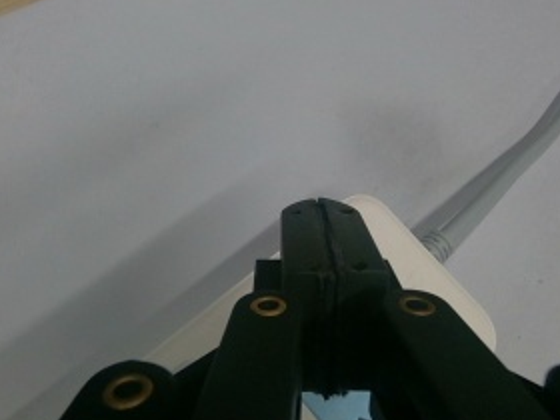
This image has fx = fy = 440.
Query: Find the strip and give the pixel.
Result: column 423, row 259
